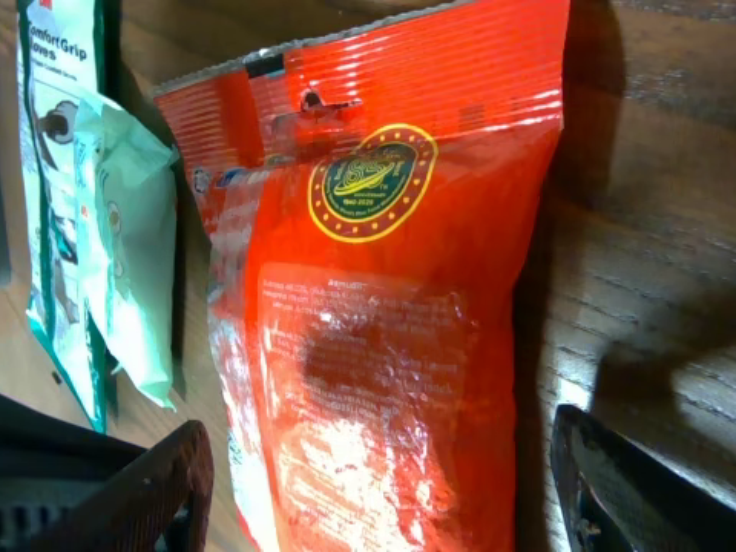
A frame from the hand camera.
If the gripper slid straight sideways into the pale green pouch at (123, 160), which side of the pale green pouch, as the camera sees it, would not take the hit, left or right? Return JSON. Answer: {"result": "left"}
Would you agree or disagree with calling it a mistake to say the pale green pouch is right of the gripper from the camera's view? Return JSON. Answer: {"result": "agree"}
